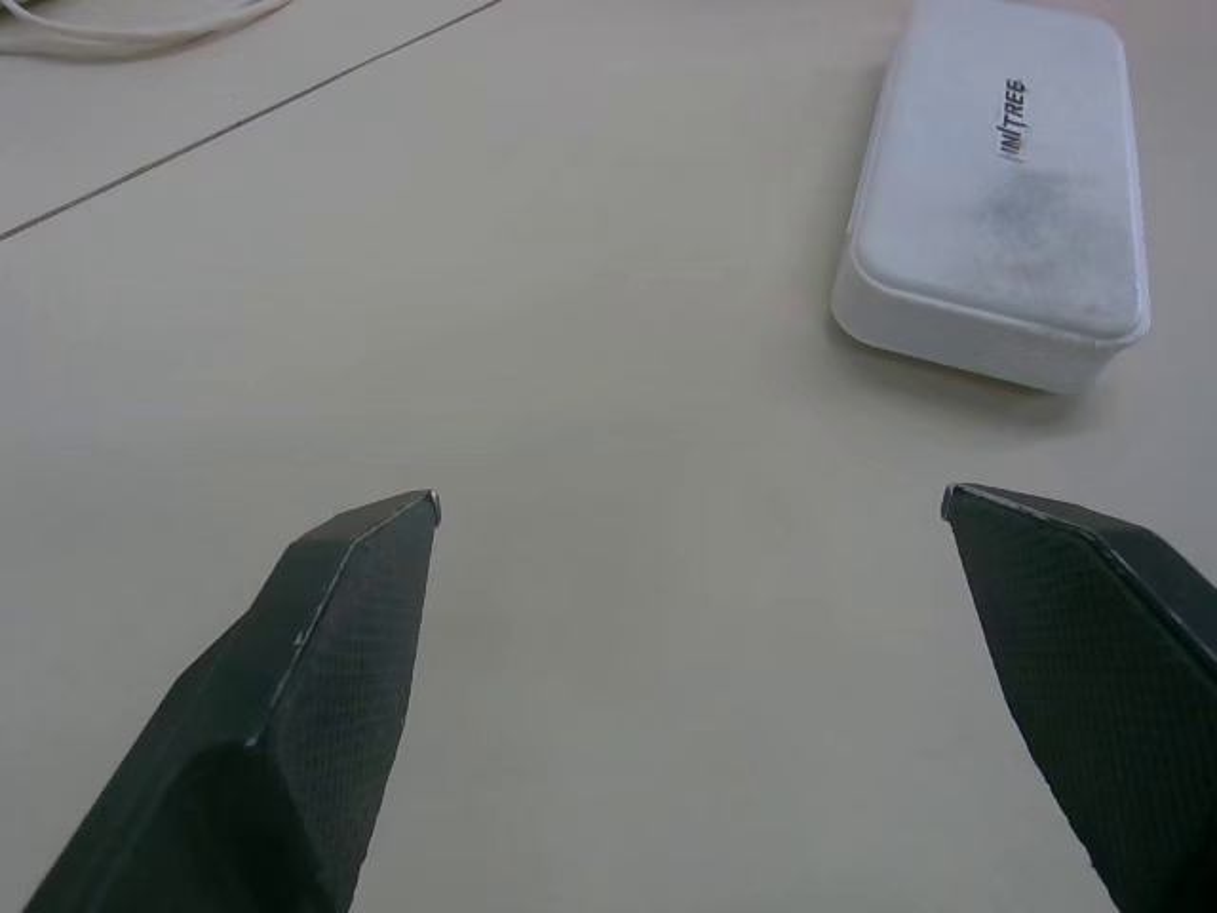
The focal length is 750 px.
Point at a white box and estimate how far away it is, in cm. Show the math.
Location: (999, 187)
Edge pixels: (866, 155), (1141, 222)
Span in the image = sqrt((1141 - 866)^2 + (222 - 155)^2) = 283 px
Real span: about 7.8 cm
Distance = focal length * real span / span in the image = 750 * 7.8 / 283 = 20.7 cm
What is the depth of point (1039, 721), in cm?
7.9
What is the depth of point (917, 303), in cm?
20.0
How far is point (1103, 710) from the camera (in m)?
0.069
